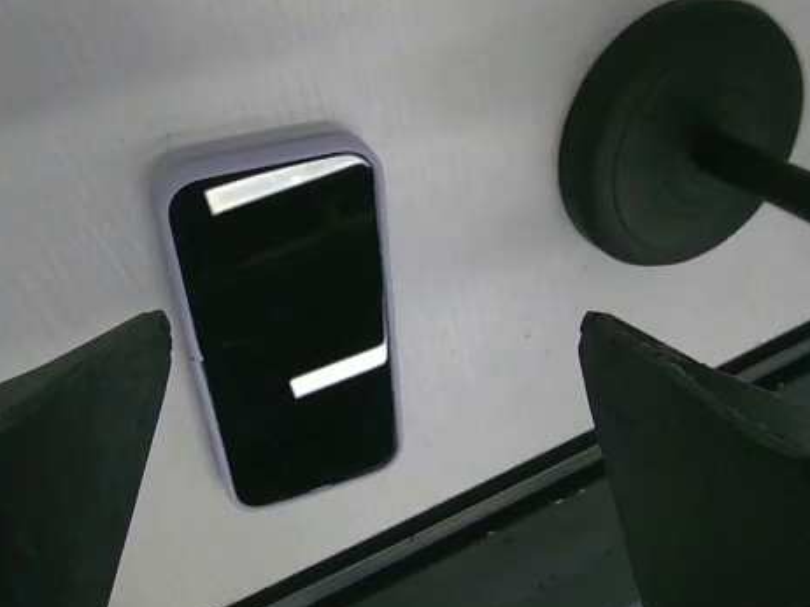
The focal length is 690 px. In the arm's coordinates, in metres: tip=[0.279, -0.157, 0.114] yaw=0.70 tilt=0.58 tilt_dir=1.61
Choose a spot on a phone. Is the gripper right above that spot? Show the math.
Phone: pixel (274, 223)
Spot straight below the gripper: (273, 189)
Gap right in the image ~ 0.000 m
Gap up in the image ~ -0.012 m
Image right, in the arm's axes = (cos(yaw), sin(yaw)) = (cos(0.70), sin(0.70)) = (0.765, 0.644)
Image up, in the arm's axes = (-sin(yaw), cos(yaw)) = (-0.644, 0.765)
Move = gap right * image right + gap up * image up = 0.000 * (0.765, 0.644) + (-0.012) * (-0.644, 0.765) = (0.008, -0.009) m
Target = tip + move = (0.279, -0.157) + (0.008, -0.009) = (0.287, -0.166) m
Length of the move = sqrt(0.008**2 + (-0.009)**2) = 0.012 m
Lined up (within 0.02 m)? 0.012 < 0.02, so yes
